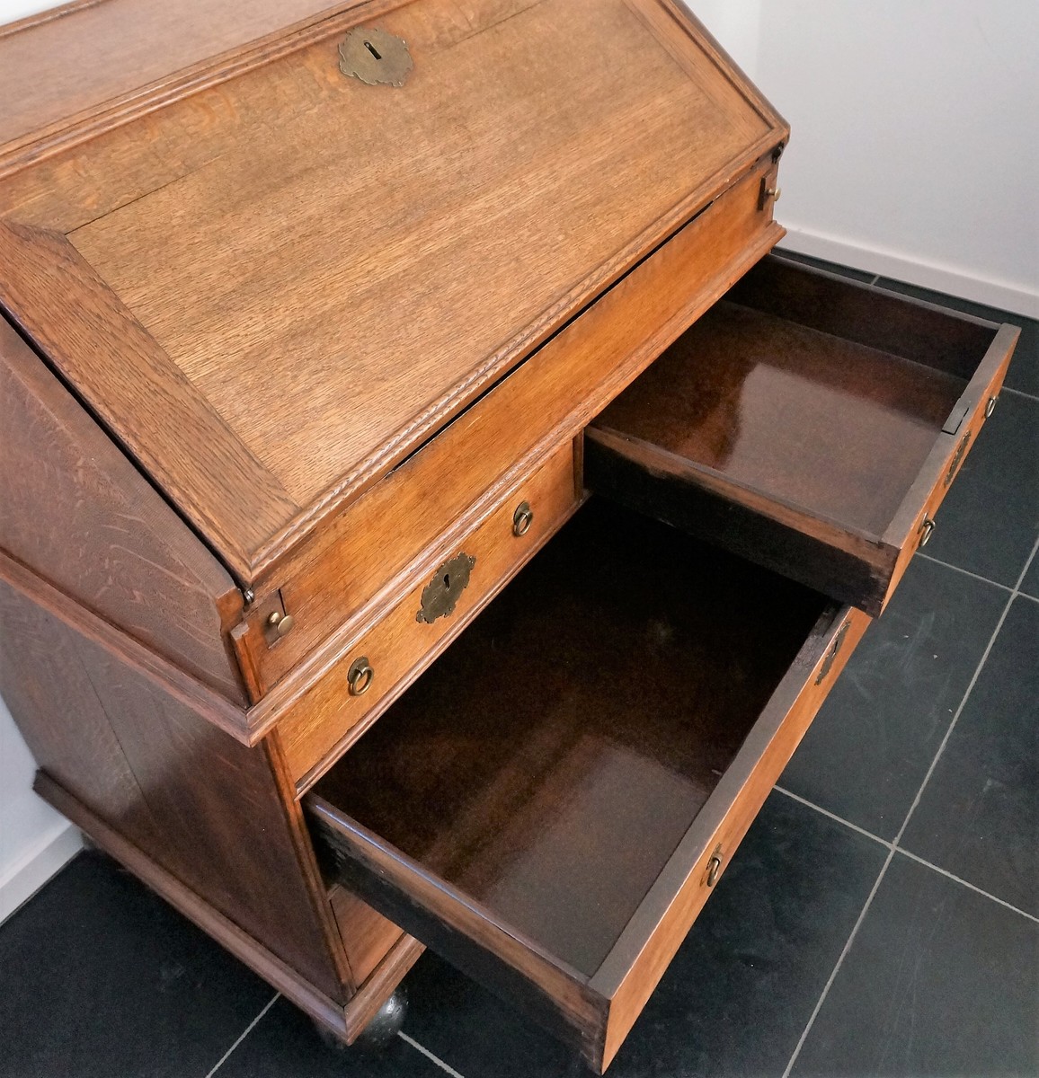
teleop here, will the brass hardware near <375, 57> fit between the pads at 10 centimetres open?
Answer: Yep
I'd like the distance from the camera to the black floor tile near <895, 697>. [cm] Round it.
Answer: That's 250 centimetres.
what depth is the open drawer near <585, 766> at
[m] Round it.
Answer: The depth is 1.79 metres.
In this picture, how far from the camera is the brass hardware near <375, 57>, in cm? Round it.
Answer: 173 centimetres or so.
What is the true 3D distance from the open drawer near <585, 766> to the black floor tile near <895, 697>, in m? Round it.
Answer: Roughly 0.89 metres.
